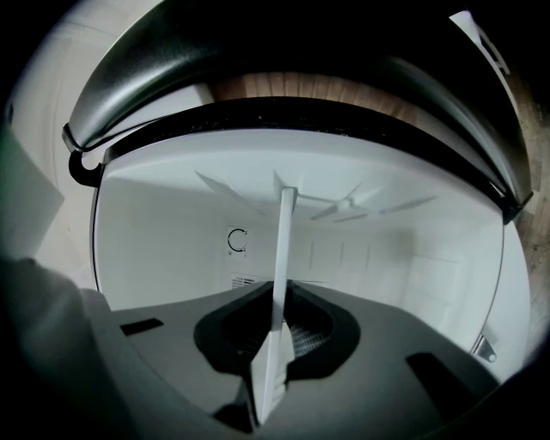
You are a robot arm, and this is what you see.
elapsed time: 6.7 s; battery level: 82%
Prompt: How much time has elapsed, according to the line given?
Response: The elapsed time is 6.7 s.

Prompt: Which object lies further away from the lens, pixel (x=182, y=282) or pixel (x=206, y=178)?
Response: Pixel (x=182, y=282), by depth.

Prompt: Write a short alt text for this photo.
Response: A gripper camera looks down into a white container with a dark rim.

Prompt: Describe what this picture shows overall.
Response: A wide-angle view looks into a white, box-like container with a dark rim and a dark, curved piece above it. A grey gripper with a black-edged opening fills the lower part of the picture, and a thin white piece extends up from it. The corners of the picture are dark, and wood-look flooring shows behind the container.

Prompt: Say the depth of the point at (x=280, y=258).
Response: Maybe 8.4 centimetres.

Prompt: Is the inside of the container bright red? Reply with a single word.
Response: No

